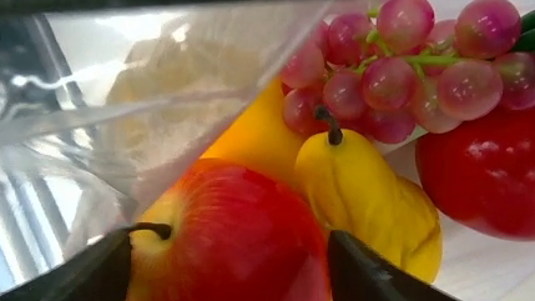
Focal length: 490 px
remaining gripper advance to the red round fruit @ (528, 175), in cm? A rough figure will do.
3 centimeters
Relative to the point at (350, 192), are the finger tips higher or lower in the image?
Lower
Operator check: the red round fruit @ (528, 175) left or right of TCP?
Right
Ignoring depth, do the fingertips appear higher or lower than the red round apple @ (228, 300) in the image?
Higher
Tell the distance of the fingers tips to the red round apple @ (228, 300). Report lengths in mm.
20 millimeters
